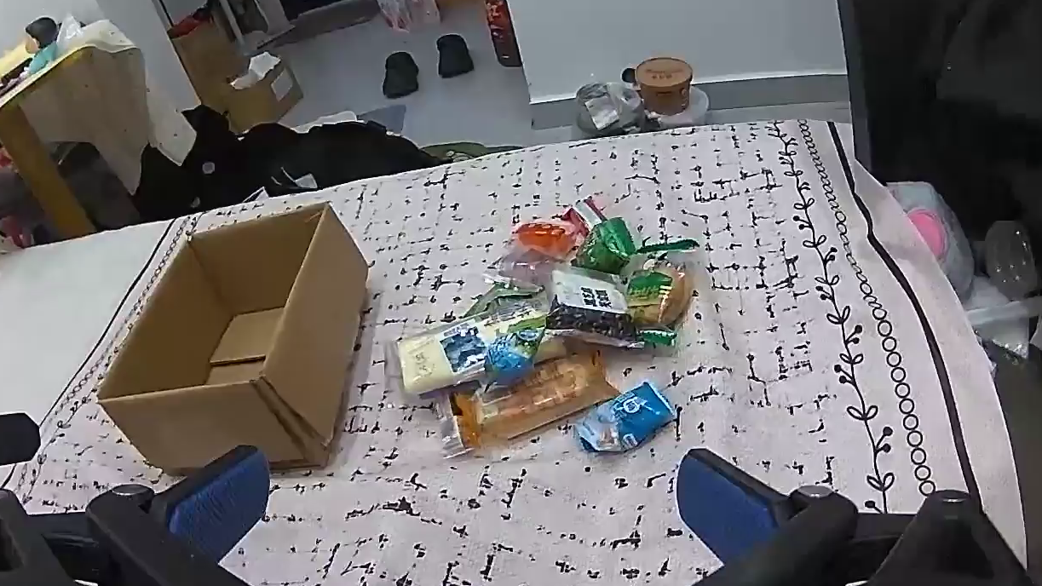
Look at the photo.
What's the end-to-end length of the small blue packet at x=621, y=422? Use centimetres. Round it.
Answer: 6cm, roughly.
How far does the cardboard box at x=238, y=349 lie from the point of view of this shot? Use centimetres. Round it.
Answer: Its depth is about 55cm.
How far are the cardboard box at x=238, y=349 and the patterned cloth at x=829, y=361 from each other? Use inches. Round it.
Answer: Approximately 19in.
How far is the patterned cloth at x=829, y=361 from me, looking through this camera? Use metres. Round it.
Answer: About 0.36m from the camera.
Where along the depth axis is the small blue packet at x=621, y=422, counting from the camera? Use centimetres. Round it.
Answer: About 38cm.
